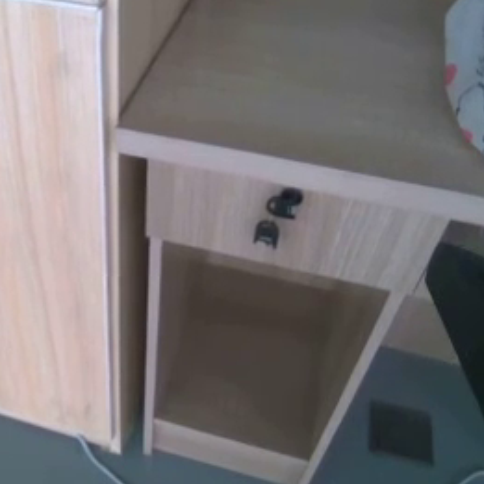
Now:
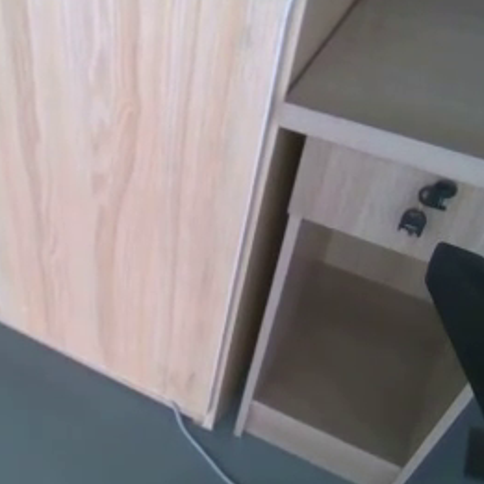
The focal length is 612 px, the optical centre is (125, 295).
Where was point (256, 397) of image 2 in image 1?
[158, 416]
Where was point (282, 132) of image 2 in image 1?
[122, 158]
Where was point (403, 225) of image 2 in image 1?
[258, 237]
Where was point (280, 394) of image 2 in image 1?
[181, 409]
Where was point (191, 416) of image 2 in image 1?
[98, 443]
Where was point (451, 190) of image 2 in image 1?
[296, 198]
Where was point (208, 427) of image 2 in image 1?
[117, 451]
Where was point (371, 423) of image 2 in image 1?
[274, 421]
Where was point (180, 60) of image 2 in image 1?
[1, 94]
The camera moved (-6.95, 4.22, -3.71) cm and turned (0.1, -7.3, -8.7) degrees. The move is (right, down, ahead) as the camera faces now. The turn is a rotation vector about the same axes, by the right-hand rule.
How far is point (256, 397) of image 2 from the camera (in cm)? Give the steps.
Match in image 1: (158, 416)
Lens distortion: small
Without the rotation = (158, 416) rotated by (-0.1, 7.3, 8.7) degrees = (218, 428)
Disparity in x = 218 - 256 = -38 px
Pixels from centre = 218 - 125 = 93 px
Depth = (focal length × move right - pixels from centre × move ahead) / disparity = (612 × (-6.95) - 93 × (-3.71)) / (-38) = (-4253.4 - (-345.03)) / (-38) = -3908.37 / (-38) = 102.9 cm
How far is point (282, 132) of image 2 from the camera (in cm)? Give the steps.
Match in image 1: (122, 158)
Lens distortion: small
Without the rotation = (122, 158) rotated by (-0.1, 7.3, 8.7) degrees = (221, 165)
Disparity in x = 221 - 282 = -61 px
Pixels from centre = 221 - 125 = 96 px
Depth = (focal length × move right - pixels from centre × move ahead) / disparity = (612 × (-6.95) - 96 × (-3.71)) / (-61) = (-4253.4 - (-356.16)) / (-61) = -3897.24 / (-61) = 63.9 cm
